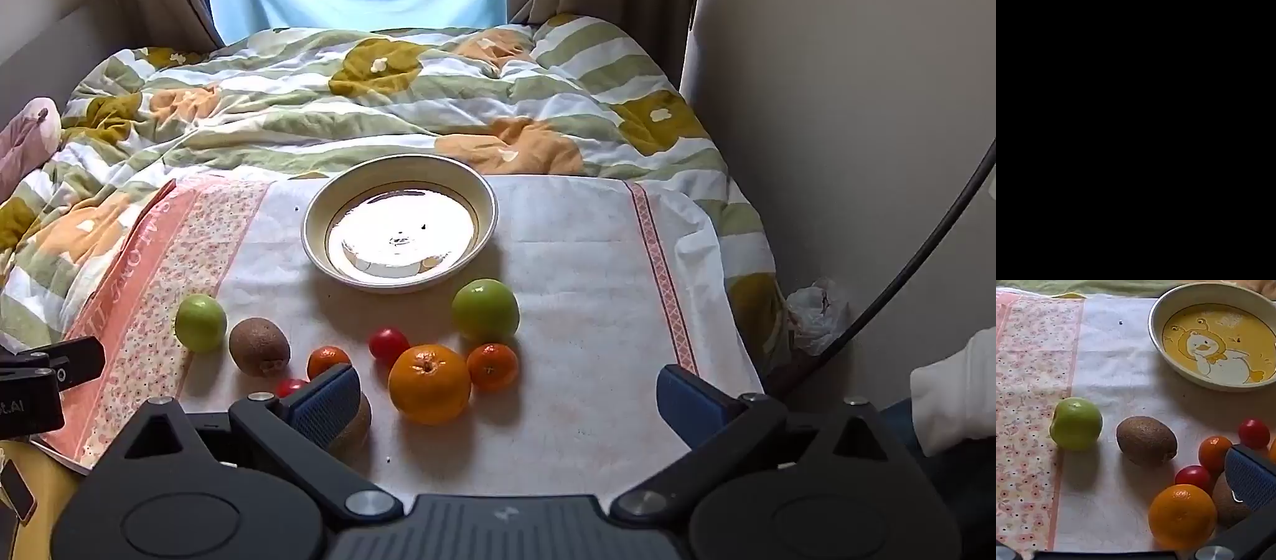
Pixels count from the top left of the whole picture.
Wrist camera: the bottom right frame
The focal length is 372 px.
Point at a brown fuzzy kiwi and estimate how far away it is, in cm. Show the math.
Location: (1146, 441)
Opposite edges: (1116, 441), (1177, 441)
Apparent span = 1177 - 1116 = 61 px
True span ≈ 5.8 cm
Depth = focal length × true span / apparent span = 372 × 5.8 / 61 = 35.4 cm
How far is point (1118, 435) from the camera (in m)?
0.36
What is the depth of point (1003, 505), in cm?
33.8
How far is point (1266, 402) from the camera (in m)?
0.41
